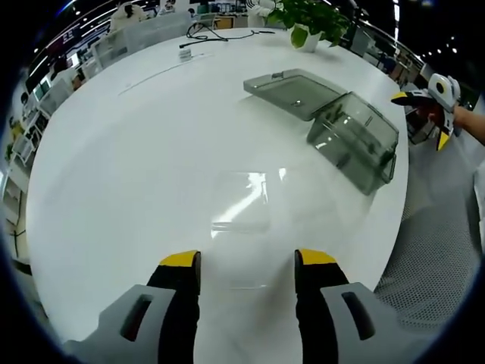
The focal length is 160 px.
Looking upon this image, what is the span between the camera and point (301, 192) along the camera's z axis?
0.526 ft

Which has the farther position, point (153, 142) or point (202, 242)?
point (153, 142)

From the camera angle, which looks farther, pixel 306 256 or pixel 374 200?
pixel 374 200

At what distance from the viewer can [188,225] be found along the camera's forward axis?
13.6cm

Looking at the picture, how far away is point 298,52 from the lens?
0.460 m

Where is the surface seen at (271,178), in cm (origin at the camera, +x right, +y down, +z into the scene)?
(2.6, -0.3, 16.6)

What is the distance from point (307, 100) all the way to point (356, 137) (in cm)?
10.6

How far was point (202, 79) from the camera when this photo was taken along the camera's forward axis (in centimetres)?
26.8

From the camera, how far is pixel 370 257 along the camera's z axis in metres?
0.126

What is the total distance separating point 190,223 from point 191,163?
6.6 cm

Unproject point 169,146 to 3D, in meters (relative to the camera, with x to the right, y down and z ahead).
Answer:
(-0.094, -0.044, 0.179)

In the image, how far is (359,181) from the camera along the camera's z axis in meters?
0.162

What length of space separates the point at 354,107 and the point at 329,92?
2.19 inches

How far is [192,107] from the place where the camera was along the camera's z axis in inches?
8.57

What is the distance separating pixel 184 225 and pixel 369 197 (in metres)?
0.221

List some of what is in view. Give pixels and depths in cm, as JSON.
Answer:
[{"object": "white table", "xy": [114, 167], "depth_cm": 15.8}]

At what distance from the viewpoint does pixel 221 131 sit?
0.636 ft

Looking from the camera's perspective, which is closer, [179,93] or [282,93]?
[282,93]
